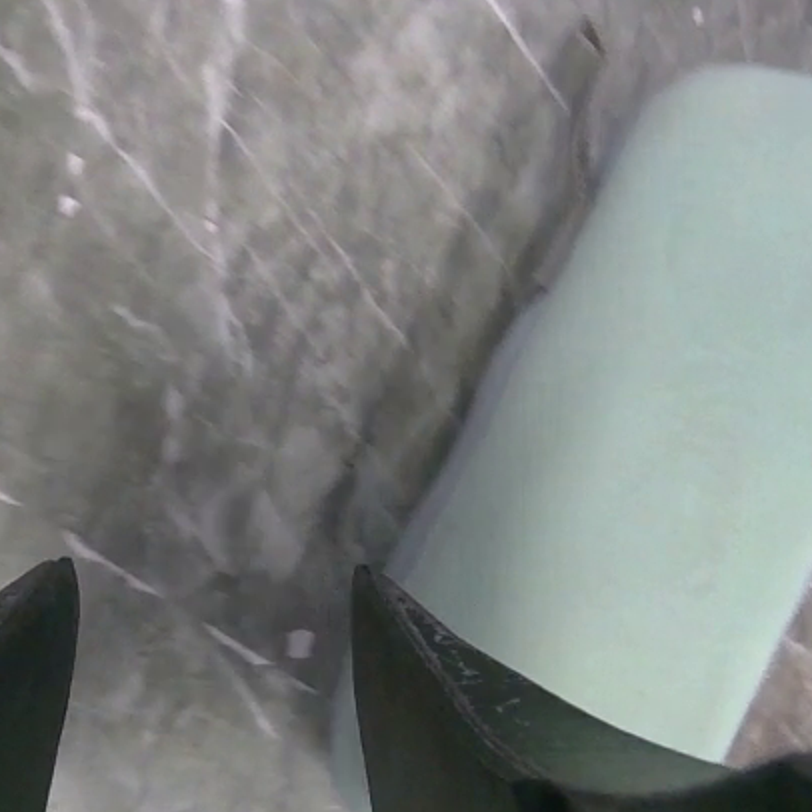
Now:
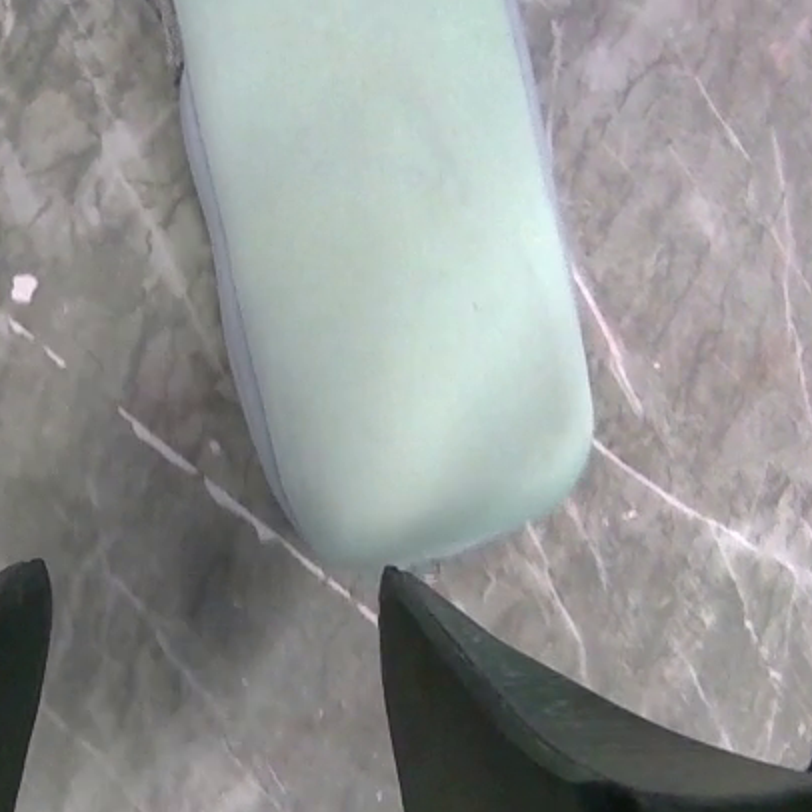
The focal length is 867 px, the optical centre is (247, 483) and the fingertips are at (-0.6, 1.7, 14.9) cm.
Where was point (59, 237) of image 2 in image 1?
[326, 582]
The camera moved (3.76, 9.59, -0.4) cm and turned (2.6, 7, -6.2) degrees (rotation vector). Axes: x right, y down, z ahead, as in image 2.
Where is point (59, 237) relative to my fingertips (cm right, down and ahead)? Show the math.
Same point in image 1: (326, 582)
Lens distortion: small
With the camera's turn undone = (326, 582) rotated by (-2.6, -7, 6.2) degrees = (207, 624)
Disparity in y = 624 - 237 = 387 px
Pixels from centre = 624 - 483 = 141 px
Depth = (focal length · move down - pixels from centre · move ahead) / disparity = (867 · 9.59 - 141 · (-0.4)) / 387 = (8314.53 - (-56.4)) / 387 = 8370.93 / 387 = 21.6 cm
Right of the camera = (x - centre x) · depth / focal length = (59 - 247) · 21.6 / 867 = -4.7 cm
Down from the camera = (y - centre y) · depth / focal length = (237 - 483) · 21.6 / 867 = -6.1 cm
From the fingertips = (right, down, depth) - fingertips = (-4.7, -6.1, 21.6) - (-0.6, 1.7, 14.9) = (-4.1, -7.8, 6.7) cm
If I closed now, would that point be between the fingertips? no
